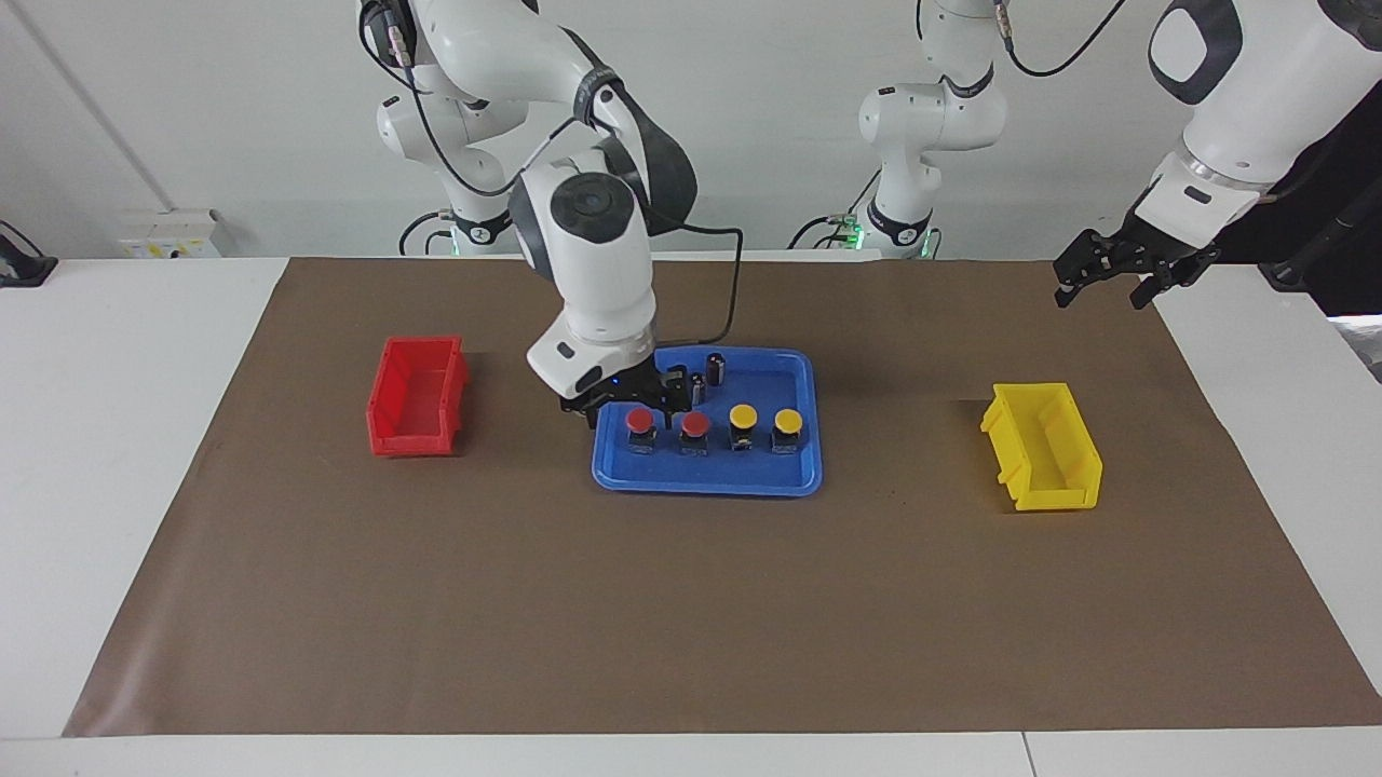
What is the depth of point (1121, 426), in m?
1.05
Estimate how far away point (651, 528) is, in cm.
93.2
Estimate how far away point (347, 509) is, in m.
0.94
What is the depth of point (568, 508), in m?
0.95
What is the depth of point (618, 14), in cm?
148.6
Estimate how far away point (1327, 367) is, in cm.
114.0
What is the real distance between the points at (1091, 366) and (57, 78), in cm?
228.0
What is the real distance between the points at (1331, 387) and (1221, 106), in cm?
87.8
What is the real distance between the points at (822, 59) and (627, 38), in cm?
46.4
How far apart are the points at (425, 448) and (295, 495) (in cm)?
19.1
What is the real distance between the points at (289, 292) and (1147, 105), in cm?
204.3
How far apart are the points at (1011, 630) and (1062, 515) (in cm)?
20.2
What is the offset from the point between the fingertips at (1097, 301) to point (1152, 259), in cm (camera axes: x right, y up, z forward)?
1.1, 3.4, -7.6
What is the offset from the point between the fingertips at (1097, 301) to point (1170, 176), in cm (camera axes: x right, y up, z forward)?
-4.7, 8.7, -18.3
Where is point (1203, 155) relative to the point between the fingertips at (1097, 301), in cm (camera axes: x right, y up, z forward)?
-2.8, 10.0, -19.6
